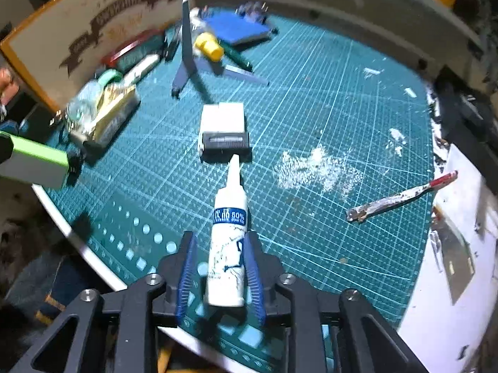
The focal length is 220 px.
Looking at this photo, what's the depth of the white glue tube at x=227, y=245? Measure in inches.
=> The white glue tube at x=227, y=245 sits about 5.1 inches away.
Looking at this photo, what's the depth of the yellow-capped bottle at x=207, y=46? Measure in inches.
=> The yellow-capped bottle at x=207, y=46 sits about 8.4 inches away.
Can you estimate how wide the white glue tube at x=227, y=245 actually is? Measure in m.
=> That'd be about 0.023 meters.
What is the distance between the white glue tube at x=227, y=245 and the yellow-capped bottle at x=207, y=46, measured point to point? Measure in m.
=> My estimate is 0.213 meters.
